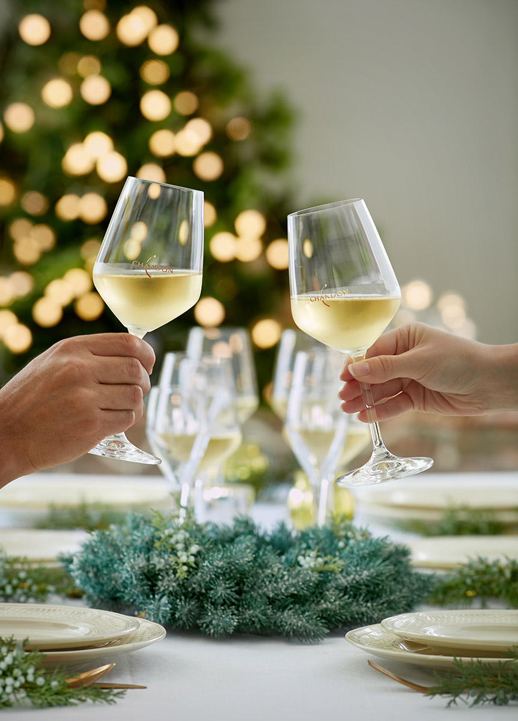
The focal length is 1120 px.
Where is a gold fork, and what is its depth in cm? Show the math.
Position in the image: (400, 680)
Endpoints: (367, 662), (429, 692)
Apparent size = √((429 - 367)² + (692 - 662)²) = 69 px
Actual size ≈ 5.6 cm
Distance = focal length × actual size / apparent size = 1120 × 5.6 / 69 = 90.9 cm
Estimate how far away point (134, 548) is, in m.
1.100
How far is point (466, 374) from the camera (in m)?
1.134
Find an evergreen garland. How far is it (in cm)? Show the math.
Position in the image: (247, 577)
Endpoints: (65, 568), (429, 585)
Apparent size = √((429 - 65)² + (585 - 568)²) = 364 px
Actual size ≈ 34.8 cm
Distance = focal length × actual size / apparent size = 1120 × 34.8 / 364 = 107.1 cm
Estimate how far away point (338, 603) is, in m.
1.048
